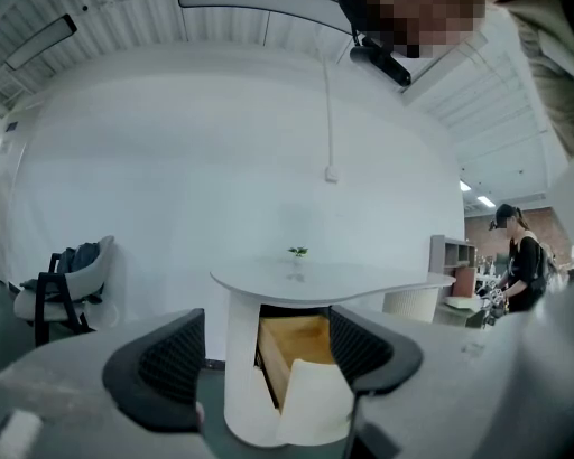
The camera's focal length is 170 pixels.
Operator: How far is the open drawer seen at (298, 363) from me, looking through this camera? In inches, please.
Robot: 9 inches
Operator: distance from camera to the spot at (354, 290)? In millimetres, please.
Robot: 452 millimetres
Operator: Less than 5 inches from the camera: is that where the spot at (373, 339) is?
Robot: Yes
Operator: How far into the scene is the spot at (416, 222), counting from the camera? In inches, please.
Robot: 51 inches
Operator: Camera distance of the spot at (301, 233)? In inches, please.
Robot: 39 inches
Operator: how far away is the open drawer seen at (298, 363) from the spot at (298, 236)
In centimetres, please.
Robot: 79 centimetres
